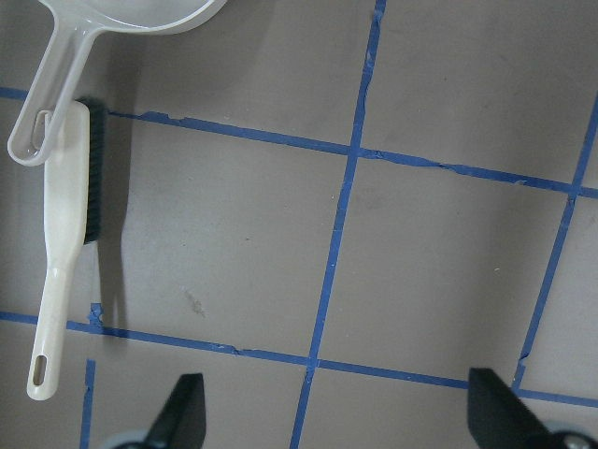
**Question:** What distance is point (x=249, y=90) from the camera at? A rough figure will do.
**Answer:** 43 cm.

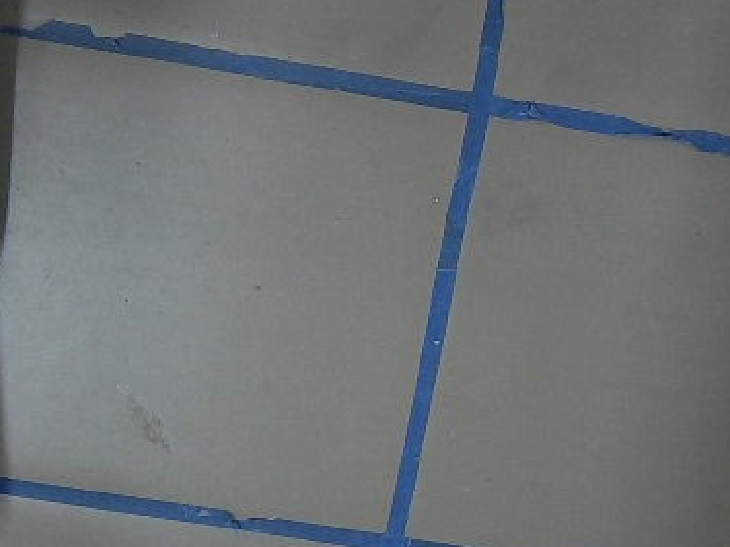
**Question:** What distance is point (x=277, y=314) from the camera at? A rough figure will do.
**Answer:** 46 cm.

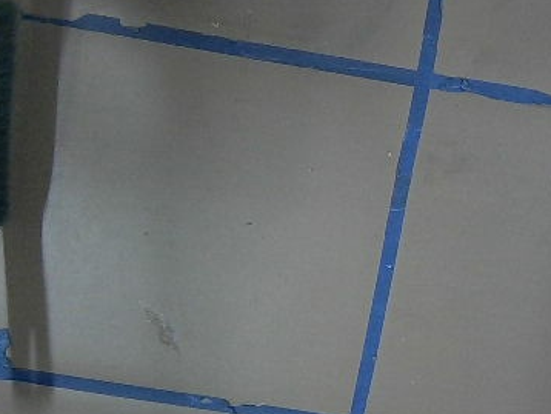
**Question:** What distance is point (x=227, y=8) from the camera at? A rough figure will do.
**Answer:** 44 cm.

